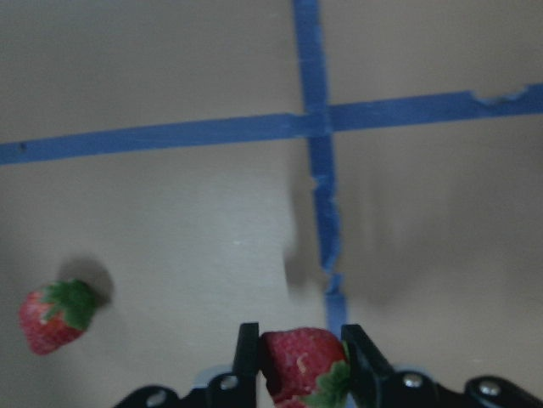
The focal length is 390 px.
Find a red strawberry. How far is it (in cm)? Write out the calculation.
Pixel: (55, 314)
Endpoints: (46, 286), (70, 341)
Size in pixels = sqrt((70 - 46)**2 + (341 - 286)**2) = 60 px
Real size ~ 2.8 cm
Distance from the camera = focal length * real size / size in pixels = 390 * 2.8 / 60 = 18.2 cm
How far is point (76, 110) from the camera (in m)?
0.169
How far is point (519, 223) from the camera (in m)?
0.144
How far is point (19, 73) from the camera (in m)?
0.170
